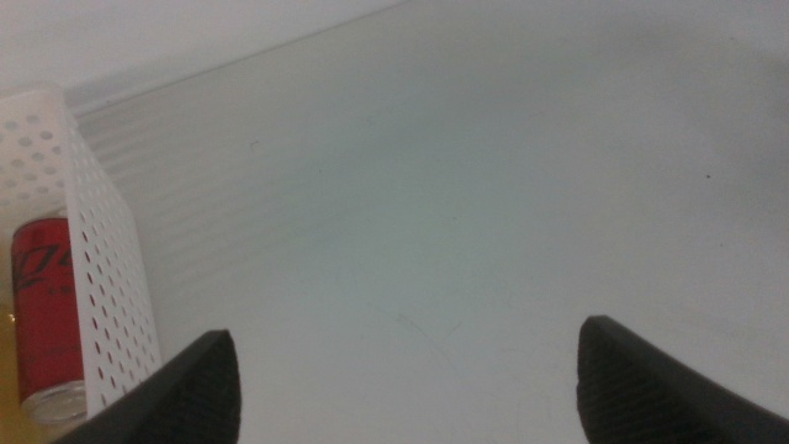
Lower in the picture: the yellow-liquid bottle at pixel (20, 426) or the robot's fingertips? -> the yellow-liquid bottle at pixel (20, 426)
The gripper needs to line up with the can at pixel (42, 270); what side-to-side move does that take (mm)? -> 255 mm to the left
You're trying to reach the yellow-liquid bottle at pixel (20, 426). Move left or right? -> left
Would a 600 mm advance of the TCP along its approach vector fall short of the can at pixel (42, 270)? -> no
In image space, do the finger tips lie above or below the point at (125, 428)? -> above
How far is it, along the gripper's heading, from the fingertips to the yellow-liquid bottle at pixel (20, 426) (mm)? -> ~181 mm
